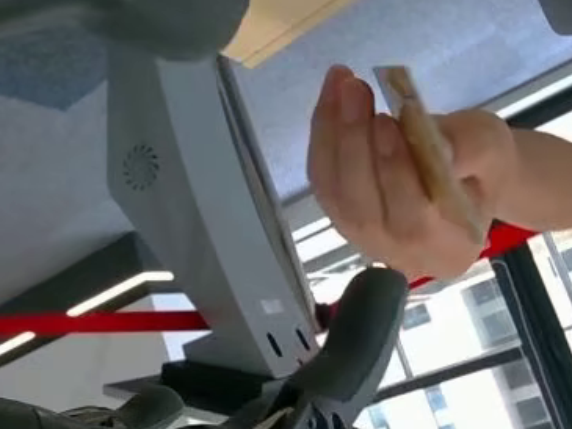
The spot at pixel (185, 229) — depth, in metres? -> 1.199 metres.
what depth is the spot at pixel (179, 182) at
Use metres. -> 1.212 metres or so.
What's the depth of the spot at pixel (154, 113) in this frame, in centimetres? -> 125.9 centimetres from the camera.
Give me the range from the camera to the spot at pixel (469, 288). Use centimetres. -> Roughly 315.2 centimetres.
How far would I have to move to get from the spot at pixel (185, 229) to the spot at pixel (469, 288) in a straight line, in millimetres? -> ~2230 millimetres
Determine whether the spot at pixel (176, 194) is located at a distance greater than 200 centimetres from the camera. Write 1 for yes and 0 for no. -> 0
